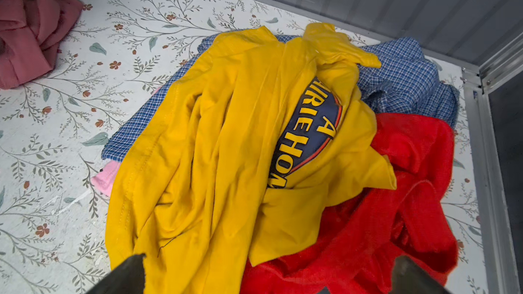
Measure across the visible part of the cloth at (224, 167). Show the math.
True size ≈ 21.8 cm
Opposite edges: (164, 101), (299, 250)
Size in the image = sqrt((299 - 164)^2 + (250 - 101)^2) = 201 px
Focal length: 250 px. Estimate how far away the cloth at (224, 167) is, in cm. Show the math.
Distance from the camera = focal length * true size / size in the image = 250 * 21.8 / 201 = 27.1 cm
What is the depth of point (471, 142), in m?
0.445
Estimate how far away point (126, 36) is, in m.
0.435
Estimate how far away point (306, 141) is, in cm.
24.0
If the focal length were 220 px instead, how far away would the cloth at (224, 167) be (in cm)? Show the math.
Distance from the camera = focal length * true size / size in the image = 220 * 21.8 / 201 = 23.9 cm
